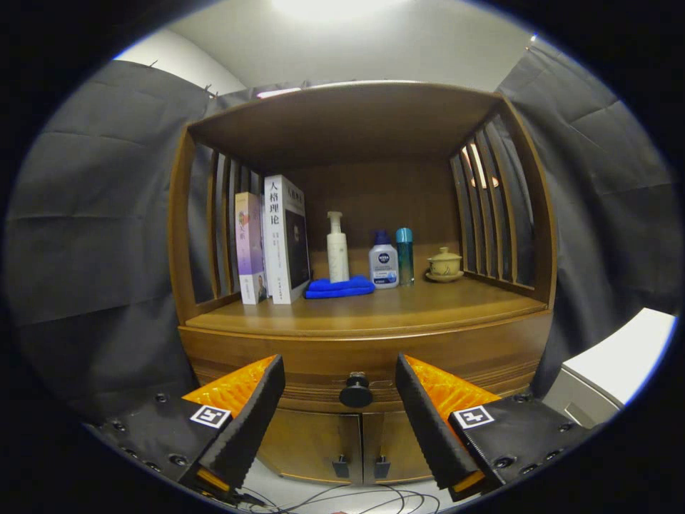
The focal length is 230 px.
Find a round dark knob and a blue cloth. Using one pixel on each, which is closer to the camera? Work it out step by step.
Round dark knob: at (354, 395), depth ≈ 20.8 cm
Blue cloth: at (357, 286), depth ≈ 44.5 cm
Depths: 20.8 < 44.5
Closer: round dark knob
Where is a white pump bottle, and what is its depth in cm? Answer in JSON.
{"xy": [338, 265], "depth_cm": 49.8}
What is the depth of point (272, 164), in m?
0.533
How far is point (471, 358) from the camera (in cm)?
23.4
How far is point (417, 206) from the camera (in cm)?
58.1
